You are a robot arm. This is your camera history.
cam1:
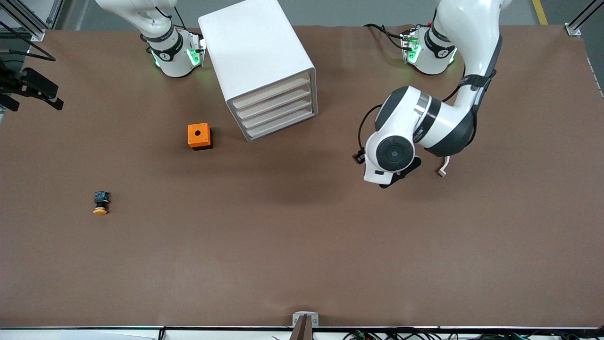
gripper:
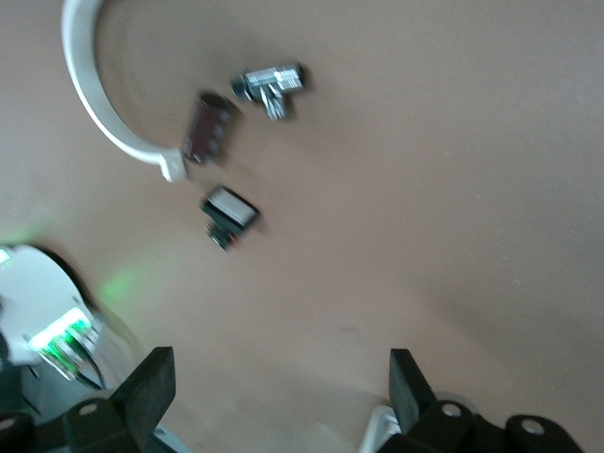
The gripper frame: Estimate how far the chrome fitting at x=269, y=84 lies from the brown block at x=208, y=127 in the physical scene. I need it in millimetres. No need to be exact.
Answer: 72 millimetres
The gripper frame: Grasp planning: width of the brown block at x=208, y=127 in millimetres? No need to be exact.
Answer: 30 millimetres
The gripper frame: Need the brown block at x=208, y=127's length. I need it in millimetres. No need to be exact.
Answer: 65 millimetres
